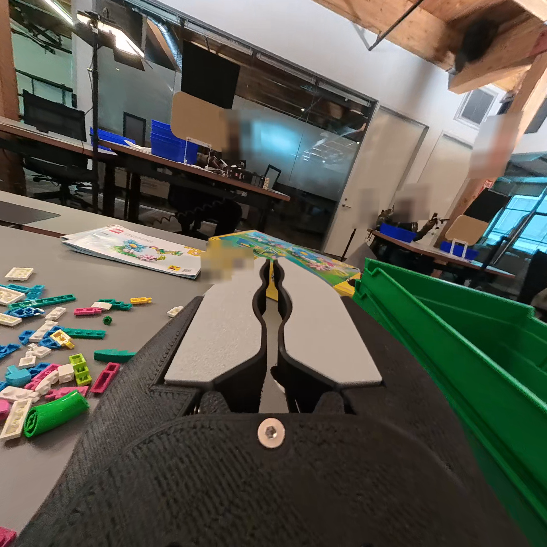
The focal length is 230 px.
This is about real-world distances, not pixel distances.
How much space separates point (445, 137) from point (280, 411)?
5045mm

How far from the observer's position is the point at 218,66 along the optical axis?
3.980 ft

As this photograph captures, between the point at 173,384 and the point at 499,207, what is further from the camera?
the point at 499,207

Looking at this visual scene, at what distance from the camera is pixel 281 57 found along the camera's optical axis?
118.53 inches

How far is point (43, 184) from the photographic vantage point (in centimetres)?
240.9

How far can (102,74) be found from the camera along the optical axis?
2997mm

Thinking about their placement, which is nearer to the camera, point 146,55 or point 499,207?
point 499,207

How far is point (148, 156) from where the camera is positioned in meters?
1.382

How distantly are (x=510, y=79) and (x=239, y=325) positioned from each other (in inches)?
220.57

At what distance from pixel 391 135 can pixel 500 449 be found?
454.4 centimetres

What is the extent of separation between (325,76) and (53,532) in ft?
13.905

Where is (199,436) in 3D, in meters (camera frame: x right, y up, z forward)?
(-0.016, -0.034, 0.048)

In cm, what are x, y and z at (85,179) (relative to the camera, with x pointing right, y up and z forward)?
(-176.8, 88.7, 216.3)

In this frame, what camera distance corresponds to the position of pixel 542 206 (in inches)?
166.58

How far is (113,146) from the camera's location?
1356 millimetres

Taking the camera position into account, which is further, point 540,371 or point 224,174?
point 224,174

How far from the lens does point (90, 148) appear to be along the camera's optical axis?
1.488 meters

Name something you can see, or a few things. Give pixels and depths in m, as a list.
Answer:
- instruction booklet (130, 248): 0.392 m
- green bin (444, 325): 0.129 m
